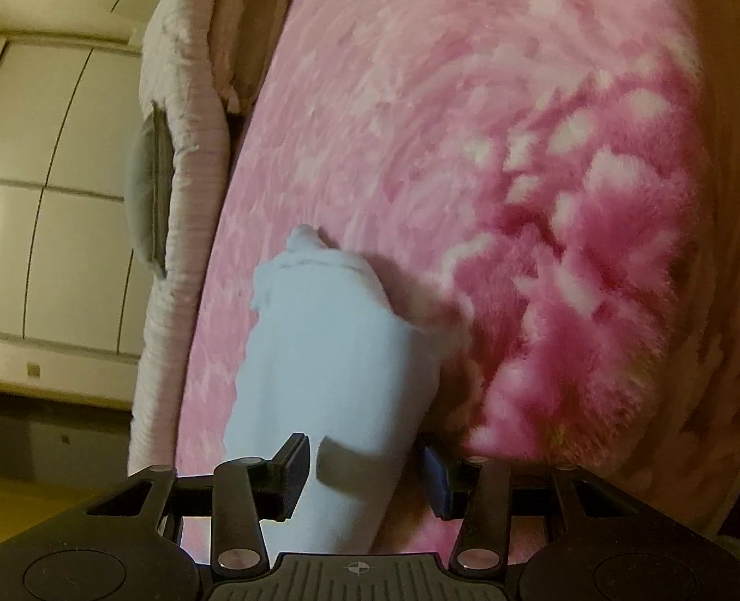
Which of the surface at (510, 291) or the surface at (39, 279) is the shorter distance from the camera? Format: JSON
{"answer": "surface at (510, 291)"}
Identify the one closer to the camera: the surface at (336, 215) or the surface at (214, 179). Format: JSON
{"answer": "surface at (336, 215)"}
From the camera, how far is the surface at (524, 394), in inches? Format: JSON
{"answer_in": 4.9}
How far off is the surface at (80, 195) from whoever took this picture, in inches? Format: JSON
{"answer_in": 65.8}
the depth at the surface at (420, 161), in inches? Format: JSON
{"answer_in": 7.7}
Tell me how far it is between the surface at (336, 215) and the surface at (214, 179). Use inches. Format: JSON
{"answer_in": 24.6}
how far away is the surface at (80, 195) from the surface at (420, 161)
Use inches. Format: JSON
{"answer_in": 85.6}
